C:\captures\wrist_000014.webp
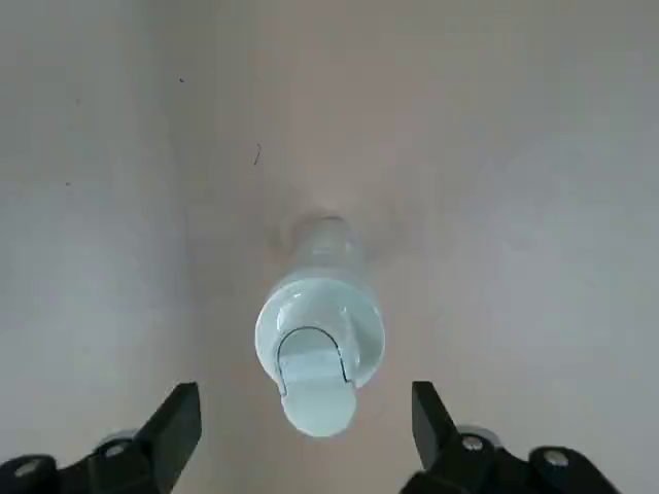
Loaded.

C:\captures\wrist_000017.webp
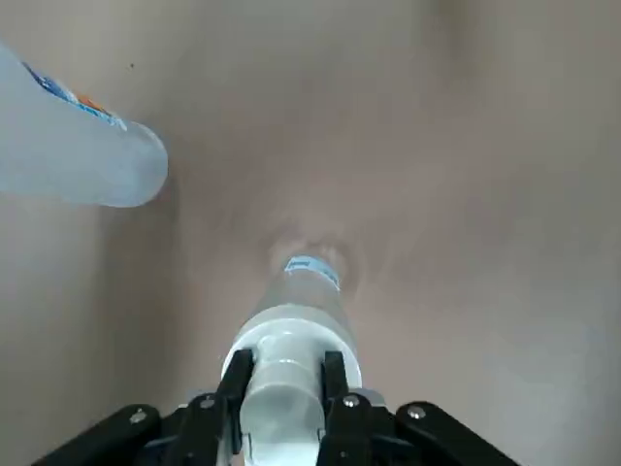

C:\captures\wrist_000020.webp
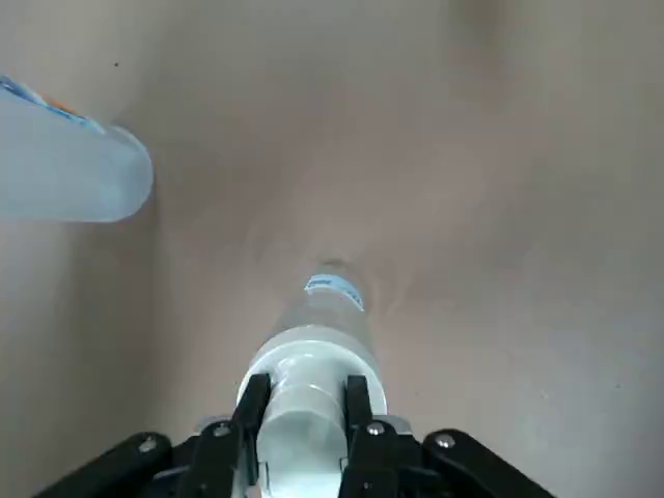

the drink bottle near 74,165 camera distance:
10.3 in
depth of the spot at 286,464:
4.7 in
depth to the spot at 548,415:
15.2 in
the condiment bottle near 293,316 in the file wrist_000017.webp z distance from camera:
6.1 in
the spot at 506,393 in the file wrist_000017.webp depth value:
15.5 in
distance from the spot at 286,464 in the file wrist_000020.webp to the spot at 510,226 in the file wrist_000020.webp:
12.7 in
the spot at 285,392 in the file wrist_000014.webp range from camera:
6.0 in
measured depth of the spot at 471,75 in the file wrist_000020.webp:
14.3 in
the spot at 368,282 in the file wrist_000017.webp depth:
15.4 in
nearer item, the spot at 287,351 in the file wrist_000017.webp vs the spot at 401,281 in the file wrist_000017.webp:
the spot at 287,351 in the file wrist_000017.webp
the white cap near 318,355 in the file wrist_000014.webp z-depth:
5.9 in
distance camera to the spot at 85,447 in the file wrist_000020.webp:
15.0 in
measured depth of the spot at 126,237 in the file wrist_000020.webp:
14.4 in
